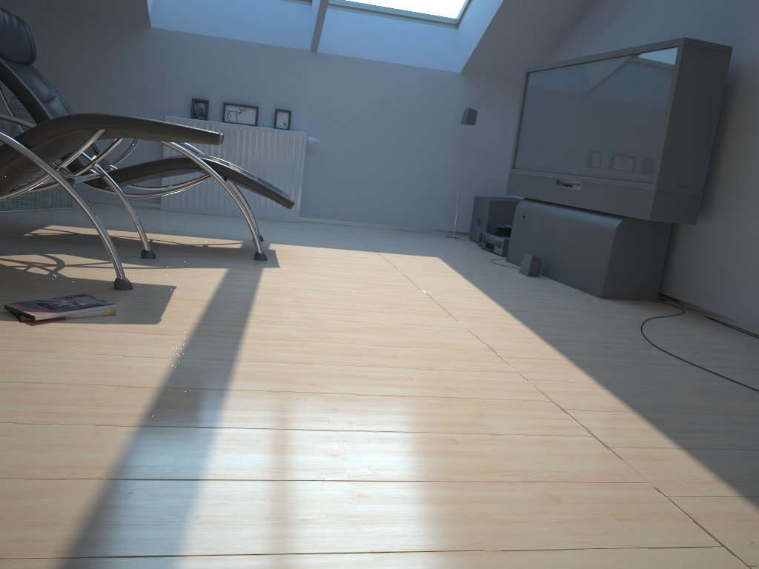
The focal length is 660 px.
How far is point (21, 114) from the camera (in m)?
4.716
